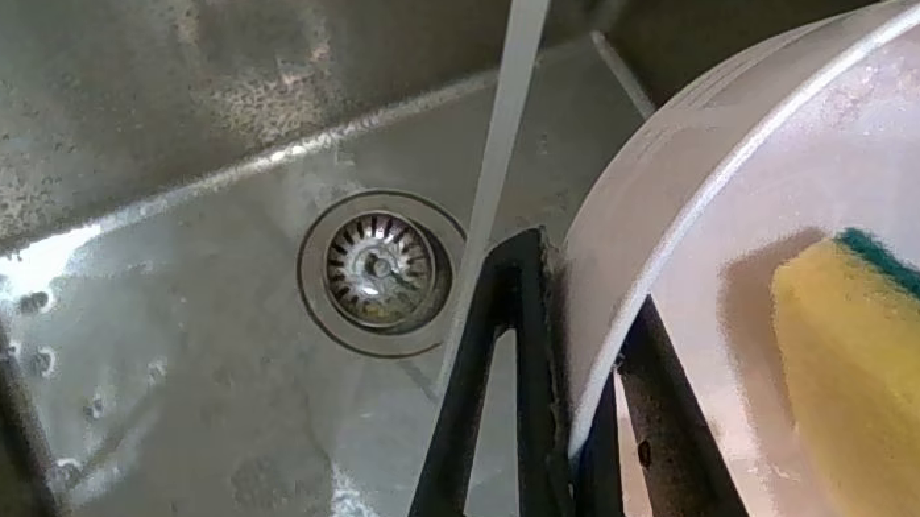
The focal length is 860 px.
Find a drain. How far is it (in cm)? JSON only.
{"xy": [384, 242], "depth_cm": 57.0}
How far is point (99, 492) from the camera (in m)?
0.485
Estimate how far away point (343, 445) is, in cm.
51.9
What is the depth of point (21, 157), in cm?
45.3
